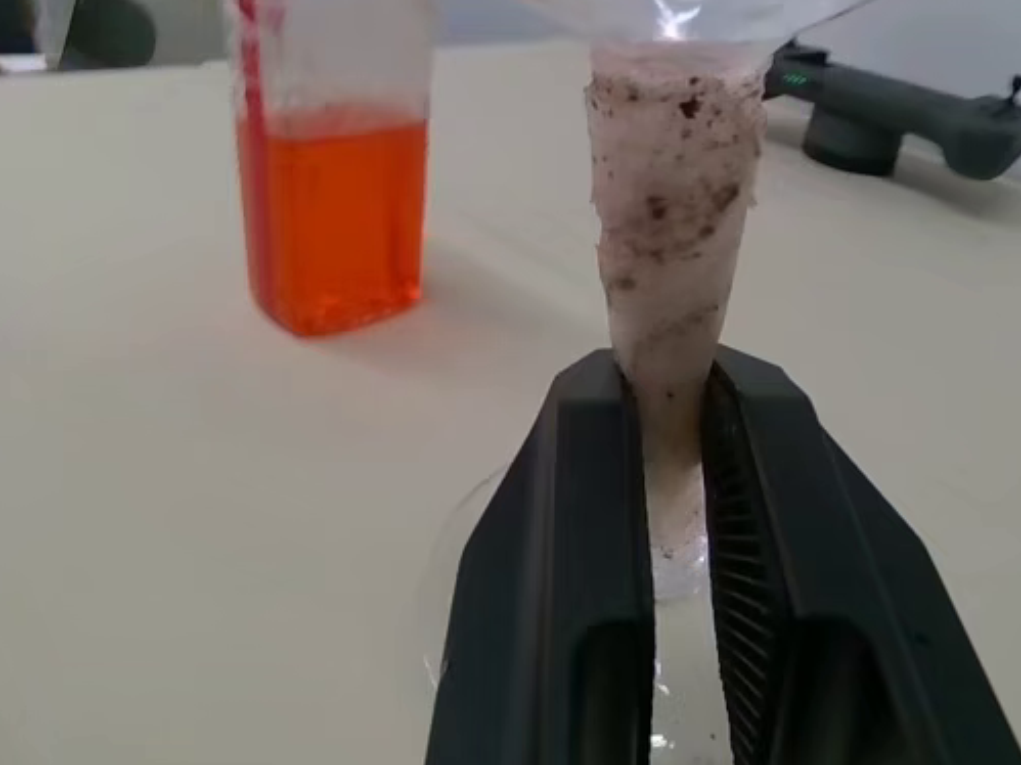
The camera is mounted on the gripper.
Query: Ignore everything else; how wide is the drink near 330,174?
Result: 6 cm
